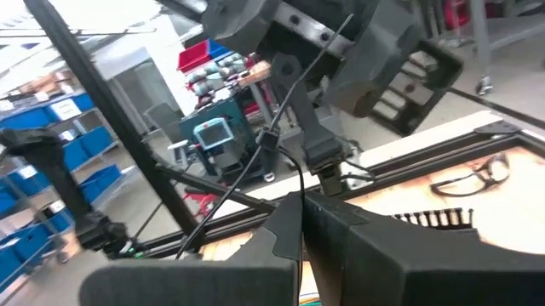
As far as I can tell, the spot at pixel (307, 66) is 17 centimeters from the camera.
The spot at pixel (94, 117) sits 388 centimeters from the camera.
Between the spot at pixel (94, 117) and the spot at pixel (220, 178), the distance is 237 centimeters.
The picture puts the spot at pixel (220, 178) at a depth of 284 centimeters.
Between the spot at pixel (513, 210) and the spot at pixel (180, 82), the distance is 500 centimeters.
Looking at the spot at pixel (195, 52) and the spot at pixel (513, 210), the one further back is the spot at pixel (195, 52).
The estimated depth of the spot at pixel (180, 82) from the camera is 481 centimeters.
